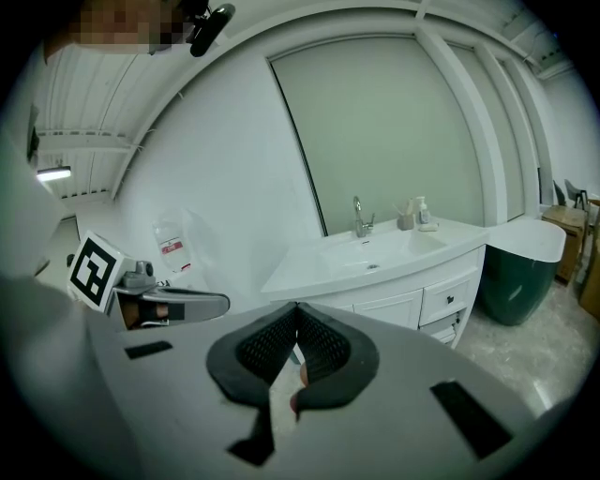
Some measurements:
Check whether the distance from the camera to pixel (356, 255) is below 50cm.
no
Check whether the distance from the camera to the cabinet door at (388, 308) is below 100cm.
yes
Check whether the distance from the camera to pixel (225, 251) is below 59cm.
no
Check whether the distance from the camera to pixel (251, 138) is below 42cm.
no
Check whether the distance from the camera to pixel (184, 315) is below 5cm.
no
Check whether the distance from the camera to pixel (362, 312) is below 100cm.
yes
